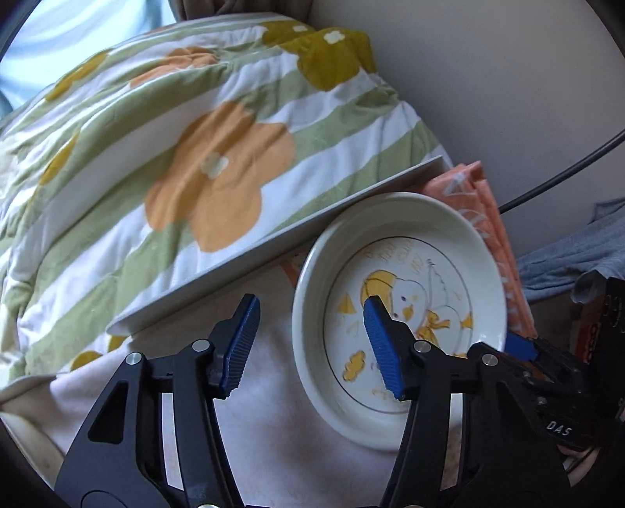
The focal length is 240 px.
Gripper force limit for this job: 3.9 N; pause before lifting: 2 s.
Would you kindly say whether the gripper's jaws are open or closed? The gripper's jaws are open.
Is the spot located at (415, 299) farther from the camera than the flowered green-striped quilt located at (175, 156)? Nope
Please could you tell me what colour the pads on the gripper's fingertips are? The pads on the gripper's fingertips are blue.
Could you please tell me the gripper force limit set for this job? The gripper force limit for this job is 3.9 N.
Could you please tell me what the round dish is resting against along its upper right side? A folded orange patterned cloth
